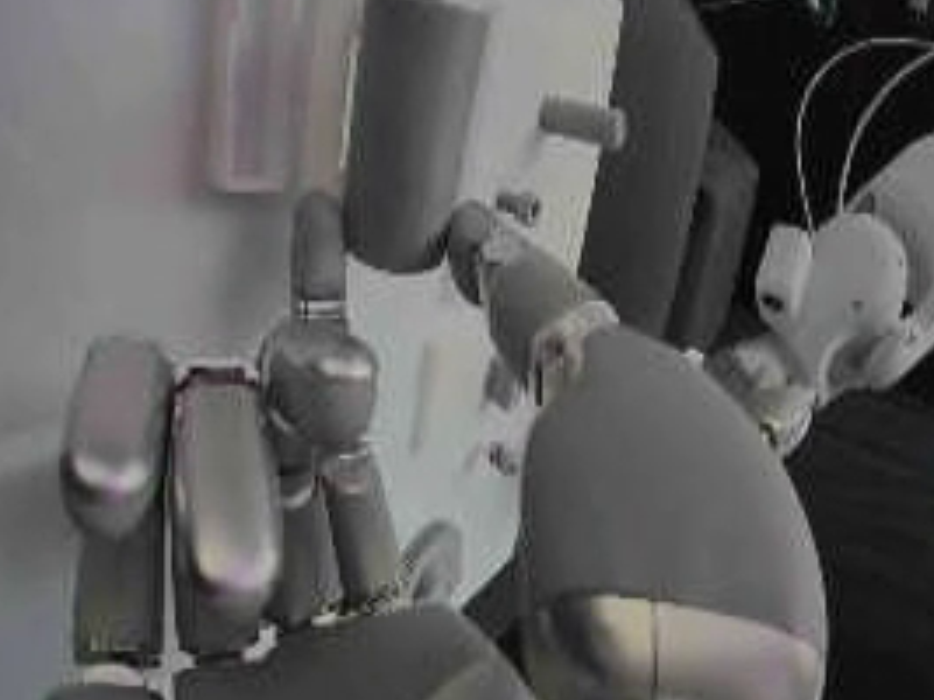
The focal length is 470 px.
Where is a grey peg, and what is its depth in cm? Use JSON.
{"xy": [414, 124], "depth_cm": 11.1}
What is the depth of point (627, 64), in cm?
31.8
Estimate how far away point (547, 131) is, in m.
0.230
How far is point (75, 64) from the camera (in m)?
0.089
